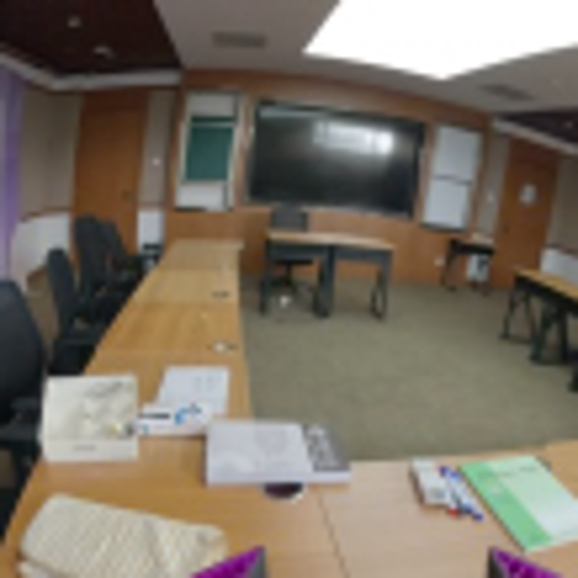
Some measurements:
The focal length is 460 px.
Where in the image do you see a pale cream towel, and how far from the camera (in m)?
119,548, 0.60 m
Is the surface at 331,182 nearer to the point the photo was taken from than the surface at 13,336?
no
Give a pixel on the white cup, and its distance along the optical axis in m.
No white cup in view, so I can't say.
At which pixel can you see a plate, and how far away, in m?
I can't answer that: there isn't a plate in the photo.
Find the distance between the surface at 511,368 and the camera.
3.56 m
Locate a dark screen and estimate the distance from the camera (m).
326,156, 5.85 m
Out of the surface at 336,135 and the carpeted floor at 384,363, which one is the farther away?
the surface at 336,135
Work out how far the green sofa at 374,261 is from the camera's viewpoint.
No green sofa in view, so I can't say.
